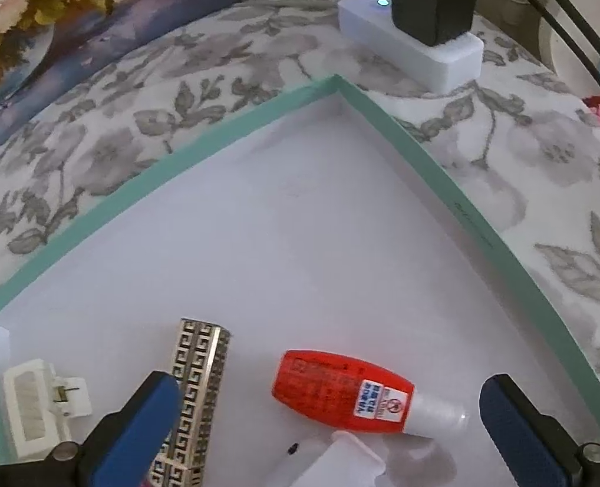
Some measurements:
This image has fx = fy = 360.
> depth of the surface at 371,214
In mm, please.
Approx. 175 mm.
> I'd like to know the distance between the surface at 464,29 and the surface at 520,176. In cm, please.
Approx. 10.5 cm.
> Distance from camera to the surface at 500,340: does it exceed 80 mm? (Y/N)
Y.
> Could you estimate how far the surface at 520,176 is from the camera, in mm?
Approx. 173 mm.
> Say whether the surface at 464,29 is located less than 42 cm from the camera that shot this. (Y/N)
Y.
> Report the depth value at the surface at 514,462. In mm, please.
Approx. 69 mm.
